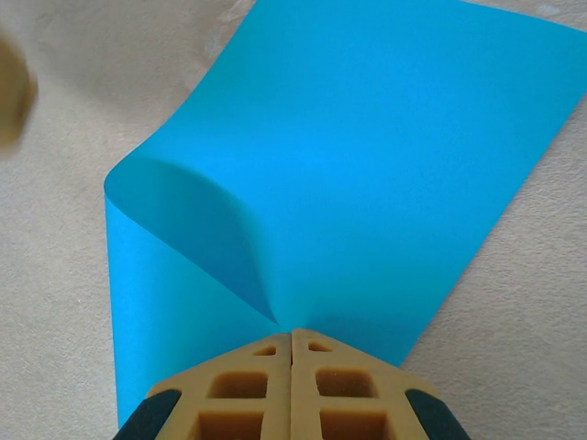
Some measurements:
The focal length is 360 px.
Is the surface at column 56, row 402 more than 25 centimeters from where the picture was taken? no
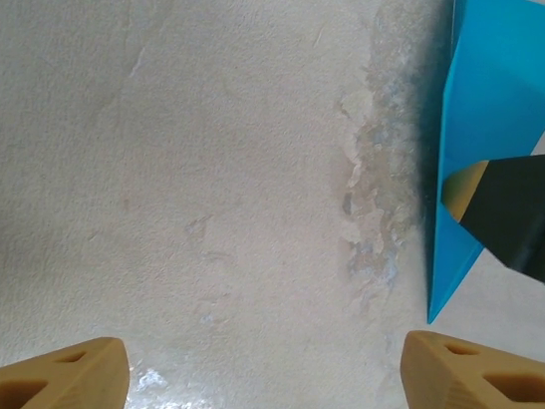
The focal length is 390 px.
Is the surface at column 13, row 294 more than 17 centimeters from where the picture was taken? no
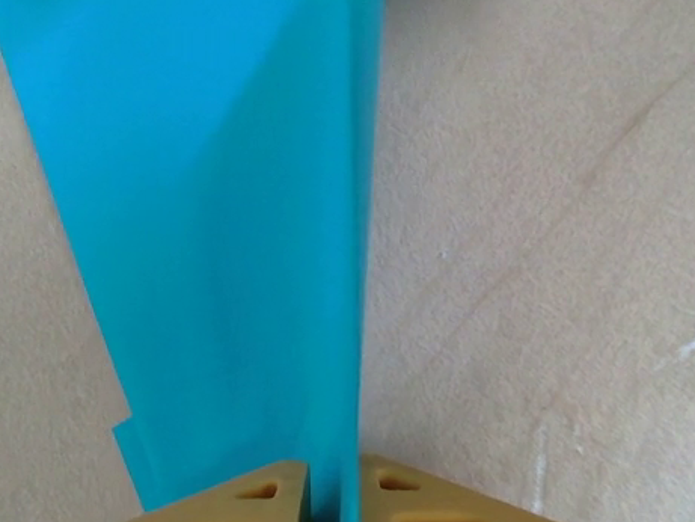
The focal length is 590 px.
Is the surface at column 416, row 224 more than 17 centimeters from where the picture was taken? no
